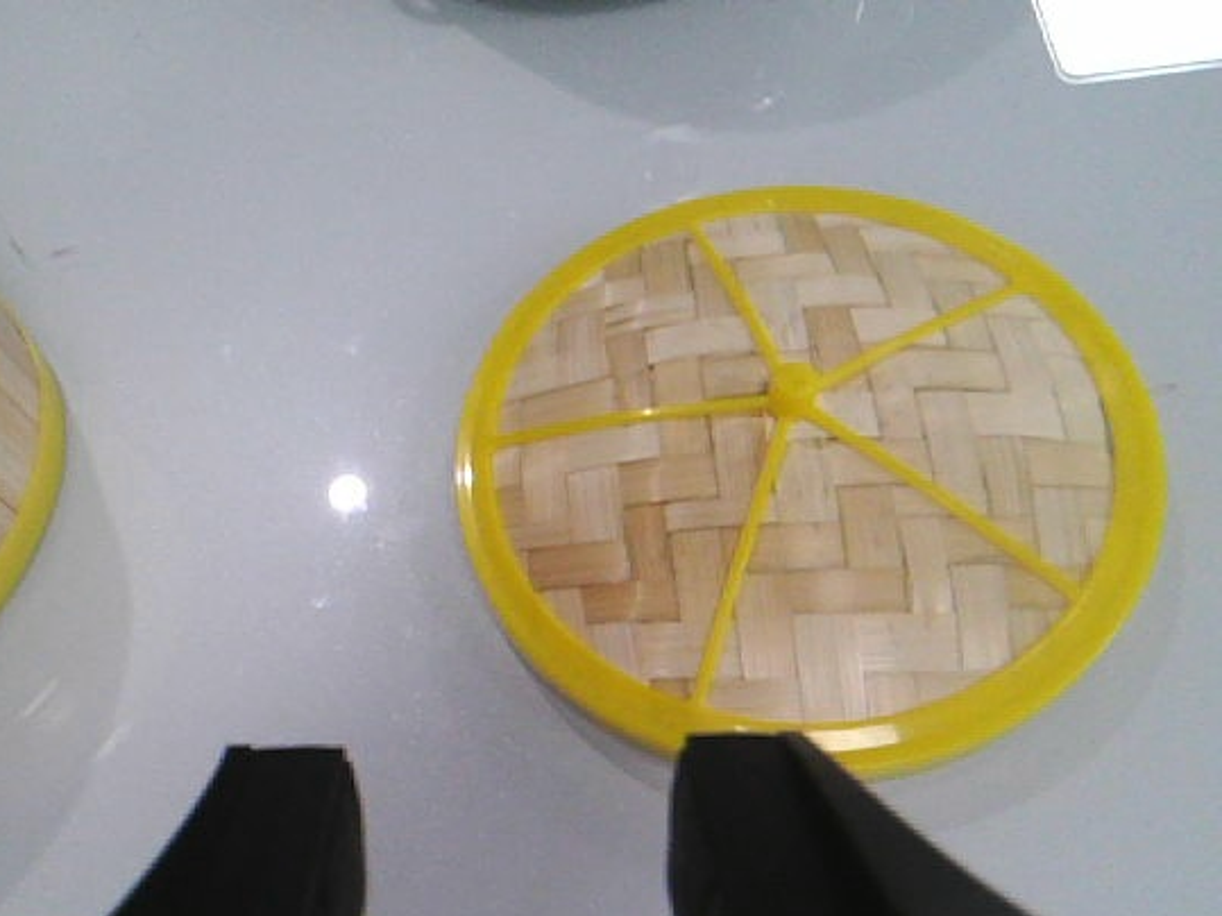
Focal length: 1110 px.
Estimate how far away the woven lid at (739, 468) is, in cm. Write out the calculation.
True size: about 21.6 cm
Endpoints: (460, 438), (1161, 514)
Apparent size = sqrt((1161 - 460)^2 + (514 - 438)^2) = 705 px
Depth = focal length * true size / apparent size = 1110 * 21.6 / 705 = 34.0 cm
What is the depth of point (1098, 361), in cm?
35.8
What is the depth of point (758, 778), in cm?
10.2
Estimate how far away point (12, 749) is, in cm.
37.4
